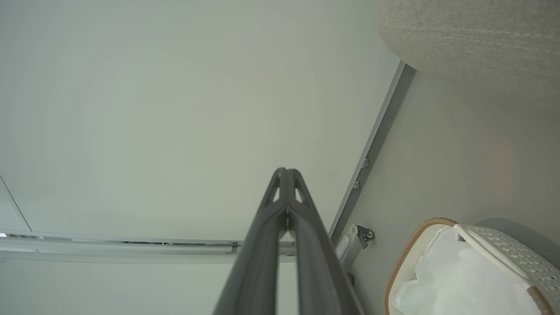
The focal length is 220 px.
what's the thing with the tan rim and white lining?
It's a basket with a white liner inside.
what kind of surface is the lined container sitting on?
It's on a plain, smooth grey surface that looks like a floor.
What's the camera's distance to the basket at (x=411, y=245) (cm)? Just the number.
41.8
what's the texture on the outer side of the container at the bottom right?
woven, with small holes
